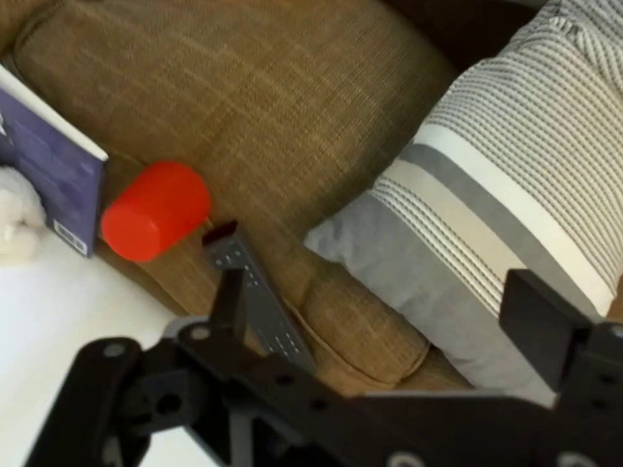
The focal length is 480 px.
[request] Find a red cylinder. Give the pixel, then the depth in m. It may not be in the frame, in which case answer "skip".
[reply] column 155, row 211, 0.41m
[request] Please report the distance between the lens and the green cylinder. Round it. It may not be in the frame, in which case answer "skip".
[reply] skip
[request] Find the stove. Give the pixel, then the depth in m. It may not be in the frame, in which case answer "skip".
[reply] skip
